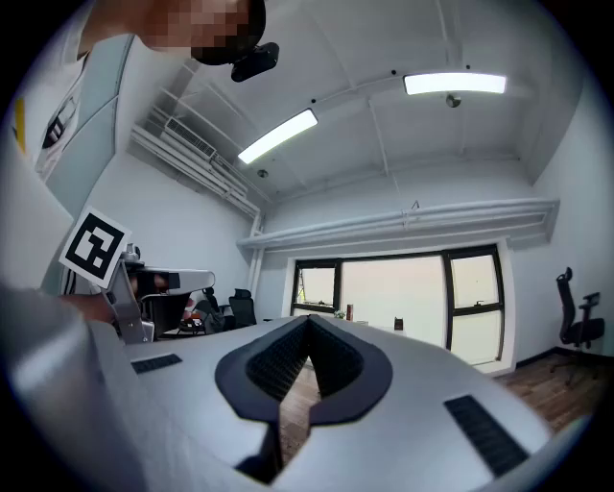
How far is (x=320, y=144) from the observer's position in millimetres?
2054

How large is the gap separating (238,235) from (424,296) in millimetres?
3595

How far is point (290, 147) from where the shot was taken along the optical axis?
7.064ft

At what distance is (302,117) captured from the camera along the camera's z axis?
125.1 centimetres

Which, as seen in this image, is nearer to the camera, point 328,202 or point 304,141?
point 304,141

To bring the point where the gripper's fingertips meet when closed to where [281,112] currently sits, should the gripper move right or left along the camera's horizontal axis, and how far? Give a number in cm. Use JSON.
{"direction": "left", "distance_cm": 38.2}

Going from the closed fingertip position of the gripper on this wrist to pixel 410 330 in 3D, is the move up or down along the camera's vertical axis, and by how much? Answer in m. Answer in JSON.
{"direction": "down", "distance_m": 1.155}

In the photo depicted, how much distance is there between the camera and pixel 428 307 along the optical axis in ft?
5.250

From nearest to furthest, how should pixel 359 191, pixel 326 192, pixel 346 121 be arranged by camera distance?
pixel 346 121 → pixel 359 191 → pixel 326 192

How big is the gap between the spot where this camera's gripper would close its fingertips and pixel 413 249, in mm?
2148

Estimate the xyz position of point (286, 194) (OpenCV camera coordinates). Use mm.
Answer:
(-530, -1156, 3245)

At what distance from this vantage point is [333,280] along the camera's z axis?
8.471ft

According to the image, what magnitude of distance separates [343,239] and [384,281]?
2.979ft

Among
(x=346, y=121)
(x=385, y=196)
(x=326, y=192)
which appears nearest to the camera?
(x=346, y=121)

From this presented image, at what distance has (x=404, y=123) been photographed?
4.765ft

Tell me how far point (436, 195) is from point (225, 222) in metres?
3.762

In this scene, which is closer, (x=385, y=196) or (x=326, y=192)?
(x=385, y=196)

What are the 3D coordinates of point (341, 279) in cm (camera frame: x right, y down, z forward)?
(53.4, 58.3, 235.7)

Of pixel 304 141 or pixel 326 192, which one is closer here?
pixel 304 141

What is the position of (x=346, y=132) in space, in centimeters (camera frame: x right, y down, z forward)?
(55.5, -165.6, 179.2)

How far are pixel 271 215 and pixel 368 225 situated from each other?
231.4 centimetres

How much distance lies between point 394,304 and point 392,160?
2.297 meters

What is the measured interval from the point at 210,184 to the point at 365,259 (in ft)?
9.899

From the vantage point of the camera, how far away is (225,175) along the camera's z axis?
235.7cm

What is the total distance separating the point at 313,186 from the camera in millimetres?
2856

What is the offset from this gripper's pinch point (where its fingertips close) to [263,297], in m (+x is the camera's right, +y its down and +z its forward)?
(-0.916, 1.016, 2.642)

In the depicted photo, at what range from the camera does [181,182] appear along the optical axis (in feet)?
6.808
